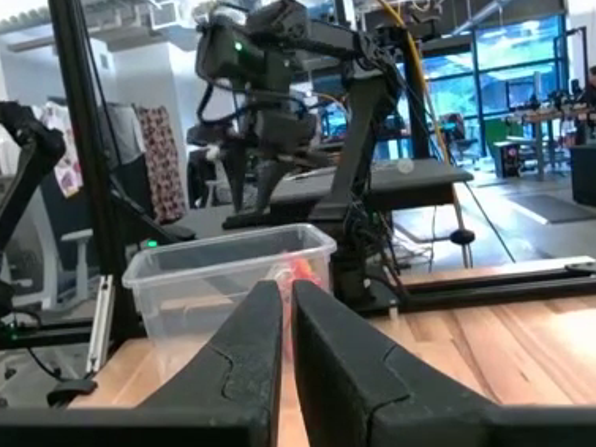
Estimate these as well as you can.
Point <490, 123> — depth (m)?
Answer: 5.998 m
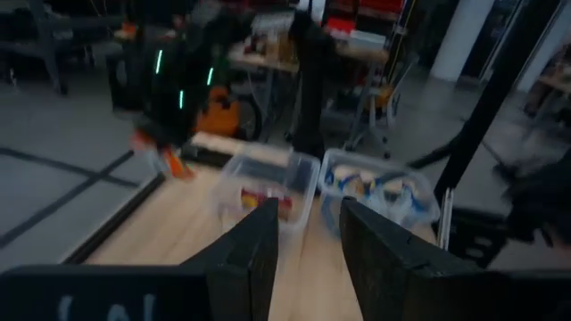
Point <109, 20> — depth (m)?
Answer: 3.453 m
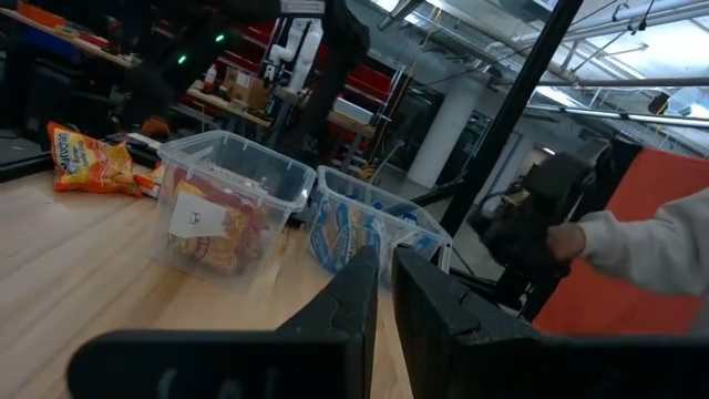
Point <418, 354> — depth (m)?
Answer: 0.080 m
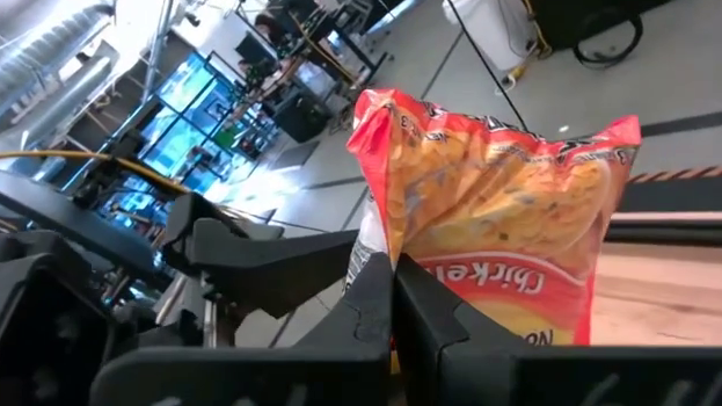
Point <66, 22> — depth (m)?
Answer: 3.781 m
